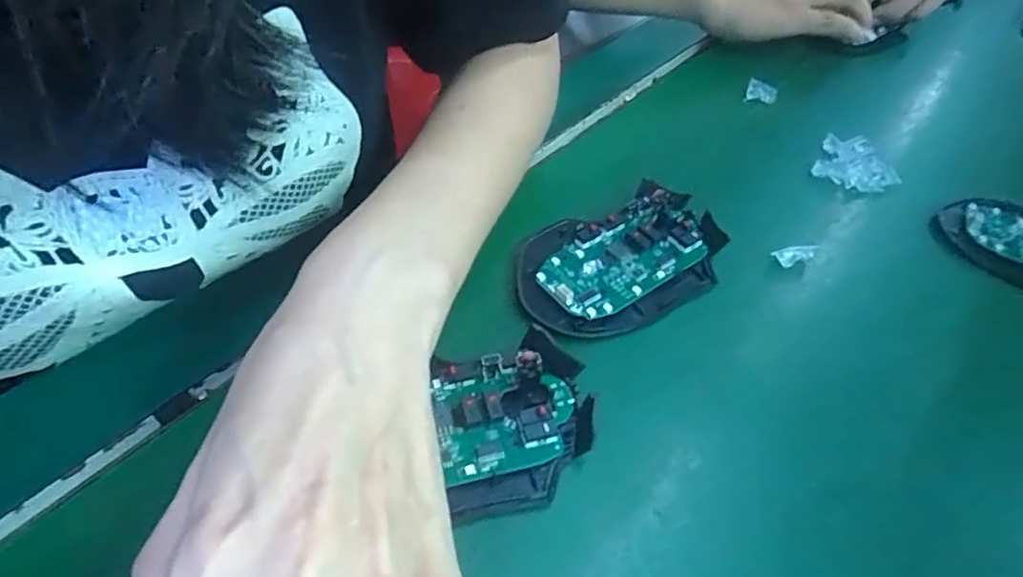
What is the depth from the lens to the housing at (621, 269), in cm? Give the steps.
Opposite edges: (523, 312), (714, 218)
Actual size across the view ~ 10.8 cm
Apparent size = sqrt((714 - 523)**2 + (312 - 218)**2) = 213 px
Focal length ~ 570 px
Distance = focal length * actual size / apparent size = 570 * 10.8 / 213 = 28.9 cm
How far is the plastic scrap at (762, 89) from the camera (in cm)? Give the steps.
Opposite edges: (745, 88), (777, 93)
Actual size across the view ~ 2.3 cm
Apparent size = sqrt((777 - 745)**2 + (93 - 88)**2) = 32 px
Distance = focal length * actual size / apparent size = 570 * 2.3 / 32 = 41.0 cm
